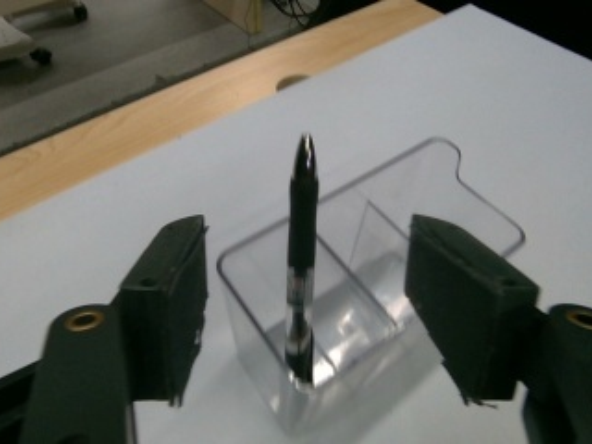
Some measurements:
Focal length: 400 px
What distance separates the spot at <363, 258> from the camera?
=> Approximately 9.6 in.
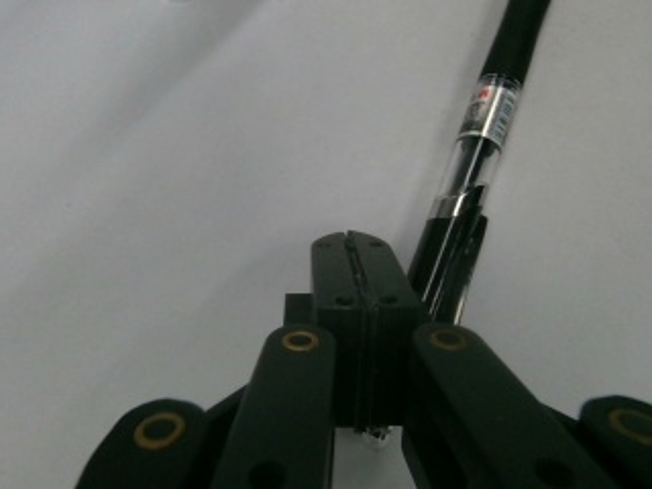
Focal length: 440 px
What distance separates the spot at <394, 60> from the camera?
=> Approximately 5.2 in.
